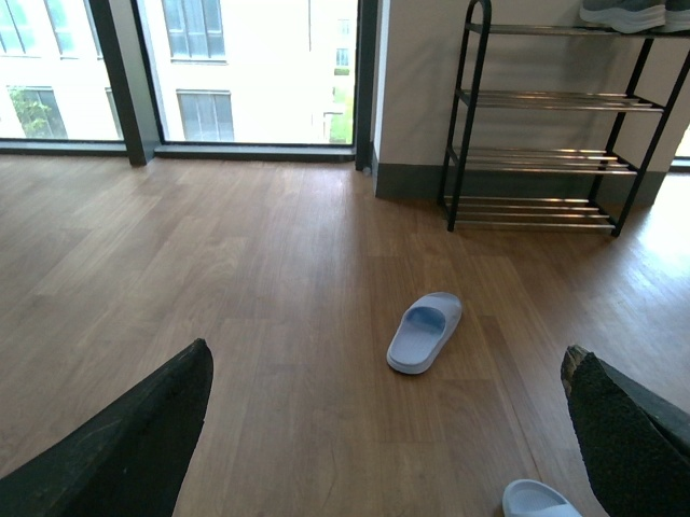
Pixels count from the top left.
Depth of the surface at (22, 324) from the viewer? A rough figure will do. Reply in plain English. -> Looking through the camera, the surface at (22, 324) is about 86 cm away.
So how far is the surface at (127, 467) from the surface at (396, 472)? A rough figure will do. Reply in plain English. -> The distance of the surface at (127, 467) from the surface at (396, 472) is about 61 cm.
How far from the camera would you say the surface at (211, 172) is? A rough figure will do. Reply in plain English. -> The distance from the camera to the surface at (211, 172) comes out to 159 cm.
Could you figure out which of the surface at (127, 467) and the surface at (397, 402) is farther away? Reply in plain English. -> Between the surface at (127, 467) and the surface at (397, 402), the more distant from the lens is the surface at (397, 402).
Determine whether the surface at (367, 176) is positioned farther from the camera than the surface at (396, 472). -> yes
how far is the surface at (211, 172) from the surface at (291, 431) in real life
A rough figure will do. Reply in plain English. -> The distance separating the surface at (291, 431) and the surface at (211, 172) is roughly 118 cm.
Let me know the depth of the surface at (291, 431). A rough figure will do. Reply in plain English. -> Looking through the camera, the surface at (291, 431) is about 66 cm away.
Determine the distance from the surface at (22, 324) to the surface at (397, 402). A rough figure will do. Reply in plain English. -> Straight-line distance, the surface at (22, 324) to the surface at (397, 402): 76 cm.
